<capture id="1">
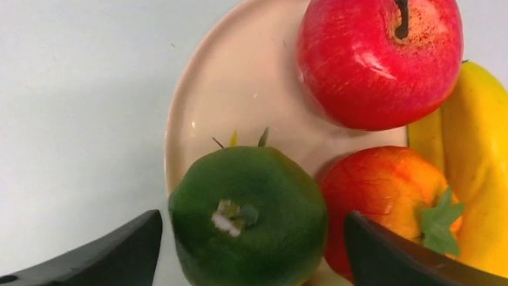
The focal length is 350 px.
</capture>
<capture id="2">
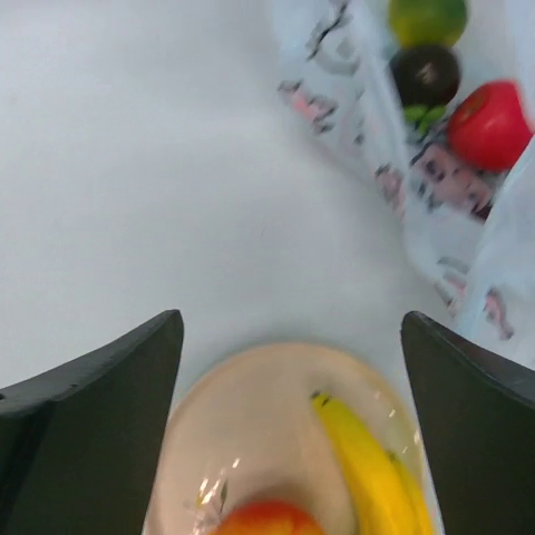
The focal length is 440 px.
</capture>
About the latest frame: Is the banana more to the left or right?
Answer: Right.
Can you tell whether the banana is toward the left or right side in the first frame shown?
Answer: Right.
